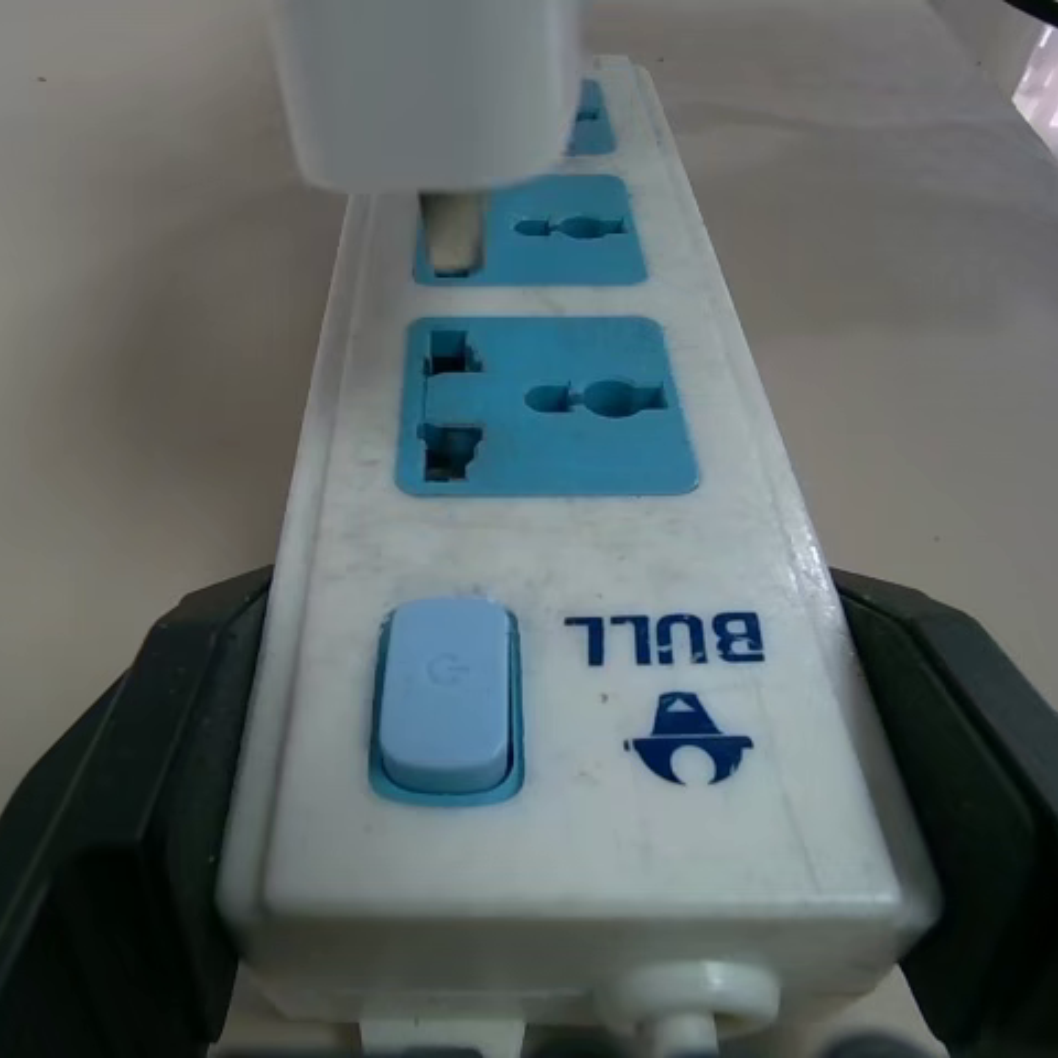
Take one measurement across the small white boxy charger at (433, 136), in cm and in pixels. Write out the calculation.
True size ≈ 2.0 cm
Edges: (292, 136), (567, 136)
Apparent size = 567 - 292 = 275 px
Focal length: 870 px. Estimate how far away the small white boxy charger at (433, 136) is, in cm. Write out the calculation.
Distance from the camera = focal length · true size / apparent size = 870 · 2.0 / 275 = 6.3 cm
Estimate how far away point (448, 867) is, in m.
0.07
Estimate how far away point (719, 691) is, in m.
0.07
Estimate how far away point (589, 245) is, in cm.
12.4
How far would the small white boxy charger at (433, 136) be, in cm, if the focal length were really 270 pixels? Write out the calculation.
Distance from the camera = focal length · true size / apparent size = 270 · 2.0 / 275 = 2.0 cm
